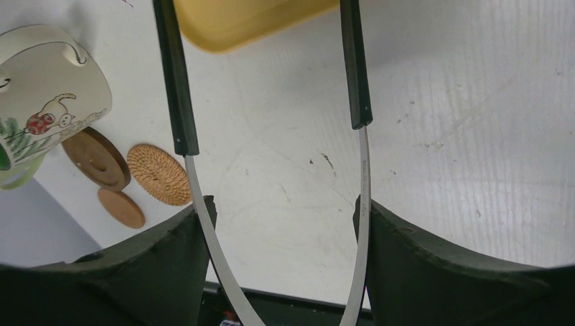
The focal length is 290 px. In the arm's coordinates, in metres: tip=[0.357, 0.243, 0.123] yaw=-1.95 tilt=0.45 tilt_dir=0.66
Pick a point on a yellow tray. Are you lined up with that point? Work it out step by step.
Yellow tray: at (222, 24)
Spot straight below the gripper: (339, 111)
Offset right in the picture ≈ -0.094 m
Offset up in the picture ≈ 0.056 m
Picture right, in the arm's axes = (cos(yaw), sin(yaw)) = (cos(-1.95), sin(-1.95)) = (-0.370, -0.929)
Picture up, in the arm's axes = (-sin(yaw), cos(yaw)) = (0.929, -0.370)
Move = offset right × picture right + offset up × picture up = -0.094 × (-0.370, -0.929) + 0.056 × (0.929, -0.370) = (0.087, 0.067) m
Goal = tip + move = (0.357, 0.243) + (0.087, 0.067) = (0.444, 0.310) m
Distance to move = √(0.087² + 0.067²) = 0.110 m
Lined up (within 0.02 m)? 0.110 ≥ 0.02, so no
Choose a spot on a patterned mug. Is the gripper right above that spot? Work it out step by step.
Patterned mug: at (54, 89)
Spot straight below the gripper: (339, 111)
Offset right in the picture ≈ -0.253 m
Offset up in the picture ≈ -0.002 m
Picture right, in the arm's axes = (cos(yaw), sin(yaw)) = (cos(-1.95), sin(-1.95)) = (-0.370, -0.929)
Picture up, in the arm's axes = (-sin(yaw), cos(yaw)) = (0.929, -0.370)
Move = offset right × picture right + offset up × picture up = -0.253 × (-0.370, -0.929) + (-0.002) × (0.929, -0.370) = (0.092, 0.236) m
Goal = tip + move = (0.357, 0.243) + (0.092, 0.236) = (0.449, 0.479) m
Distance to move = √(0.092² + 0.236²) = 0.253 m
Lined up (within 0.02 m)? 0.253 ≥ 0.02, so no
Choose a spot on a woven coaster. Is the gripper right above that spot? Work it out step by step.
Woven coaster: at (159, 172)
Spot straight below the gripper: (339, 111)
Offset right in the picture ≈ -0.217 m
Offset up in the picture ≈ -0.125 m
Picture right, in the arm's axes = (cos(yaw), sin(yaw)) = (cos(-1.95), sin(-1.95)) = (-0.370, -0.929)
Picture up, in the arm's axes = (-sin(yaw), cos(yaw)) = (0.929, -0.370)
Move = offset right × picture right + offset up × picture up = -0.217 × (-0.370, -0.929) + (-0.125) × (0.929, -0.370) = (-0.036, 0.248) m
Goal = tip + move = (0.357, 0.243) + (-0.036, 0.248) = (0.321, 0.491) m
Distance to move = √((-0.036)² + 0.248²) = 0.251 m
Lined up (within 0.02 m)? 0.251 ≥ 0.02, so no
